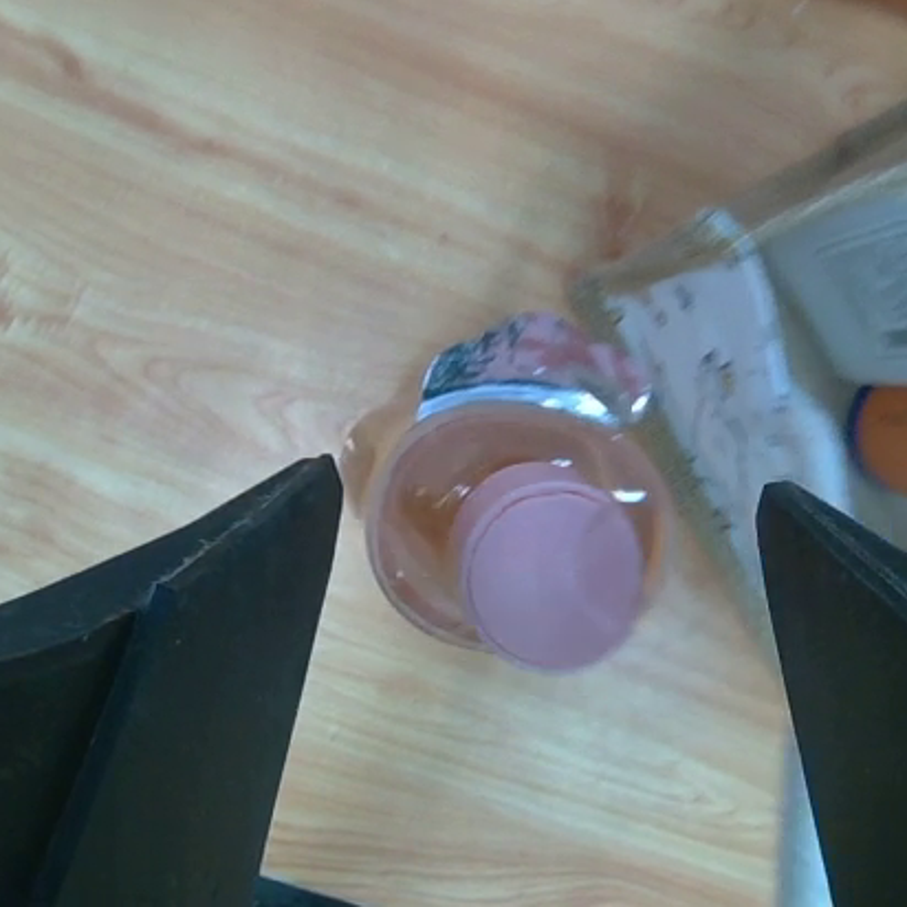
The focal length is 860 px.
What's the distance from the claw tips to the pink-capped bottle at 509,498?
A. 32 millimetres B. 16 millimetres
B
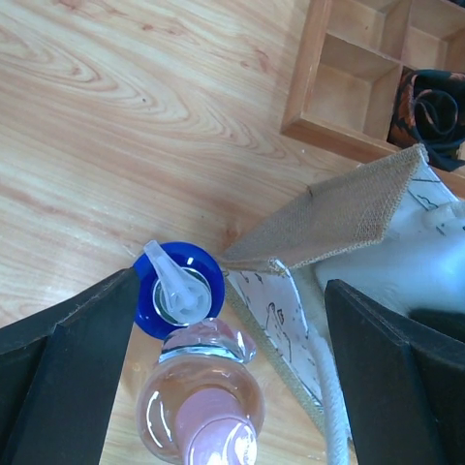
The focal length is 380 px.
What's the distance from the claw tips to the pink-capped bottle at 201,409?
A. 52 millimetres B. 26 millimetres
A
